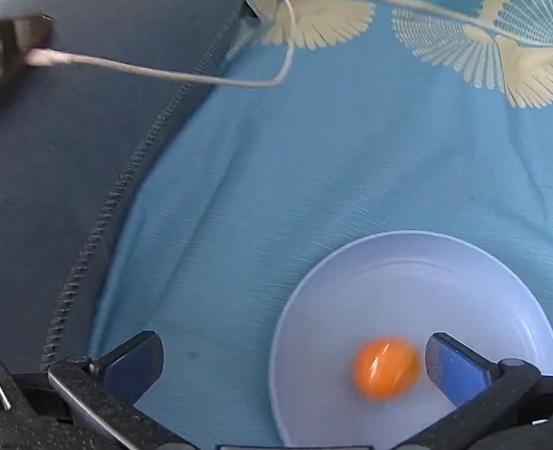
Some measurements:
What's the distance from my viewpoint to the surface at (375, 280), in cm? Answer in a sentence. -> The camera is separated from the surface at (375, 280) by 26.8 centimetres.
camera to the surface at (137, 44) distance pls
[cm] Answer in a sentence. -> As far as I can tell, the surface at (137, 44) is 26.4 centimetres from the camera.
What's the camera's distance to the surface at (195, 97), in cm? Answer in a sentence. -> Relative to the camera, the surface at (195, 97) sits at a depth of 35.7 centimetres.
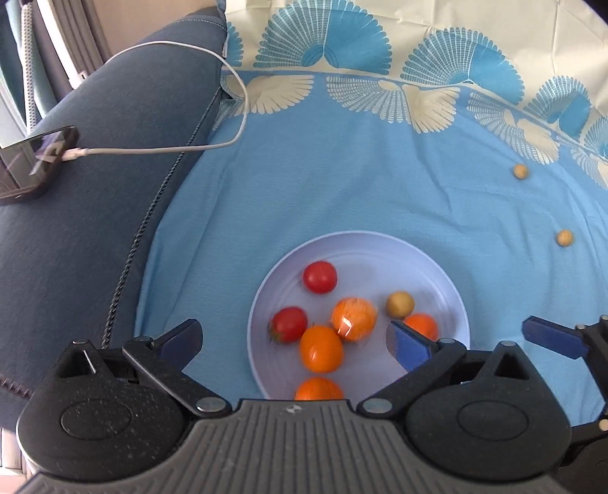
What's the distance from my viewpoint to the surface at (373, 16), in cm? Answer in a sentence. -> The camera is separated from the surface at (373, 16) by 37.1 centimetres.
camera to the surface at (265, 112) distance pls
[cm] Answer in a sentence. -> As far as I can tell, the surface at (265, 112) is 42.7 centimetres from the camera.
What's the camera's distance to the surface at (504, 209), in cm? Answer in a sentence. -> Relative to the camera, the surface at (504, 209) sits at a depth of 31.6 centimetres.
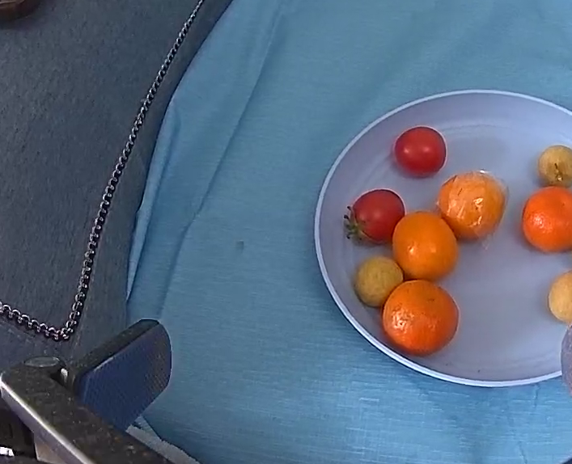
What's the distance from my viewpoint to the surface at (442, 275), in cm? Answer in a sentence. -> The camera is separated from the surface at (442, 275) by 31.8 centimetres.
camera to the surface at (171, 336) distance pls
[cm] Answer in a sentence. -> As far as I can tell, the surface at (171, 336) is 34.8 centimetres from the camera.
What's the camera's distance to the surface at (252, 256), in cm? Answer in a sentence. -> Relative to the camera, the surface at (252, 256) sits at a depth of 36.3 centimetres.
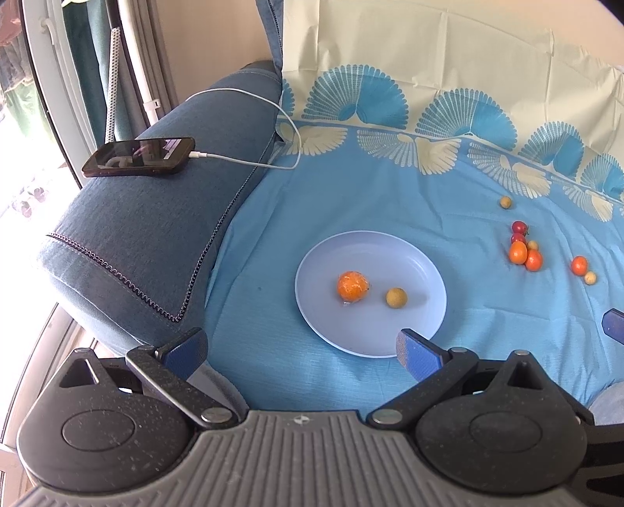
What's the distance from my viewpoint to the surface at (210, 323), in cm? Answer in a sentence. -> The camera is separated from the surface at (210, 323) by 35.6 centimetres.
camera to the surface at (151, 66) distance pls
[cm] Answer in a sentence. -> As far as I can tell, the surface at (151, 66) is 70.2 centimetres from the camera.
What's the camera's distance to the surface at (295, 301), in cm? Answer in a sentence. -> Relative to the camera, the surface at (295, 301) sits at a depth of 37.1 centimetres.
